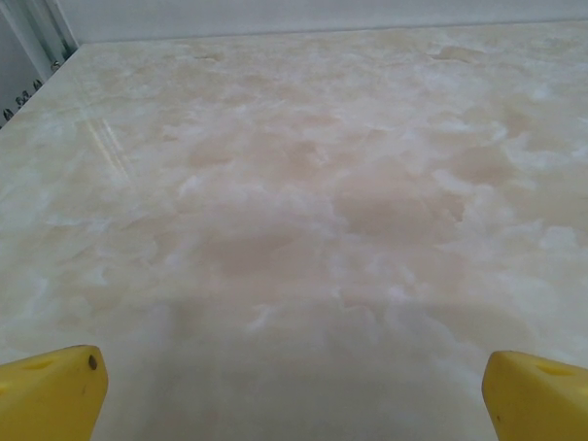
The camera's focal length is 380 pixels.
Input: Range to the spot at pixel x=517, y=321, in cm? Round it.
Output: Somewhere near 16 cm.
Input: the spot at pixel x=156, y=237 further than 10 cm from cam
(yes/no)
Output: Yes.
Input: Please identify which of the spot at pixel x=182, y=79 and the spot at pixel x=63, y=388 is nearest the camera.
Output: Closer: the spot at pixel x=63, y=388
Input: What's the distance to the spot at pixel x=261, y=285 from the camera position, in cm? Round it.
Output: 19 cm from the camera.
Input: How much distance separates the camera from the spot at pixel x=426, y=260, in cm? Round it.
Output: It's about 19 cm away.
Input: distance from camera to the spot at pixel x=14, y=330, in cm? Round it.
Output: Roughly 18 cm from the viewpoint.
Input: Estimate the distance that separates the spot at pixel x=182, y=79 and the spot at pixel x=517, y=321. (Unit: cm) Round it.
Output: About 31 cm, straight-line.
